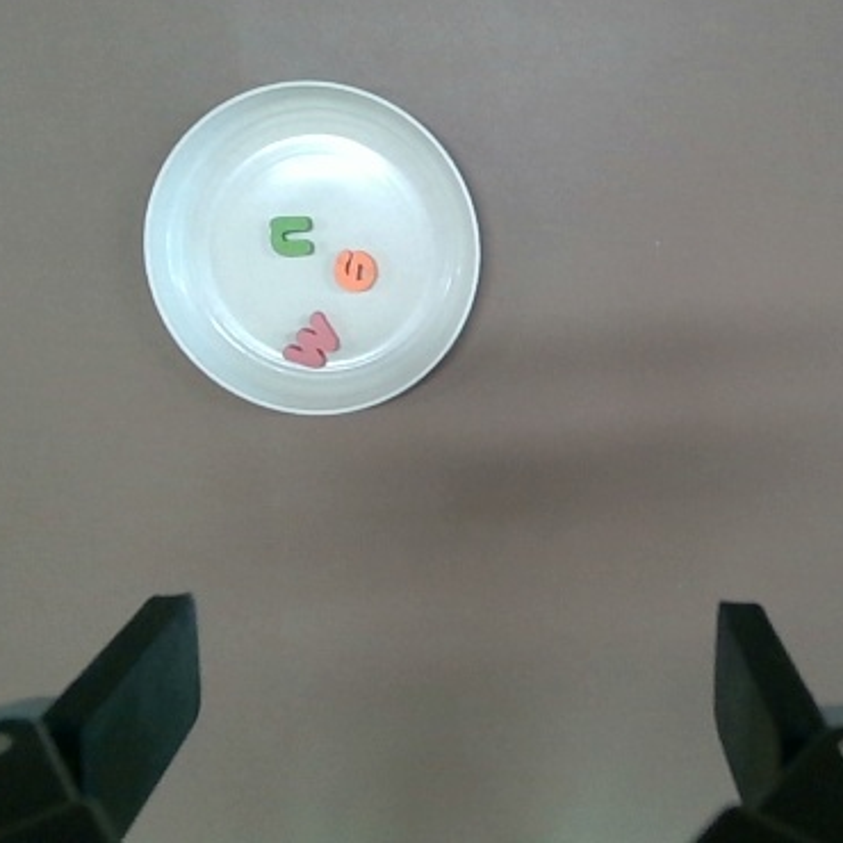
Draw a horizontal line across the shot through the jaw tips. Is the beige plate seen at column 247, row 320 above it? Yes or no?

Yes.

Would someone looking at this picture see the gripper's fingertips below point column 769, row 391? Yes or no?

Yes.

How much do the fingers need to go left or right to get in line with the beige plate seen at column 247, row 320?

Should be 156 mm left.

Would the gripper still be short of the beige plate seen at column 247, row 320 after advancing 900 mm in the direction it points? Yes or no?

No.

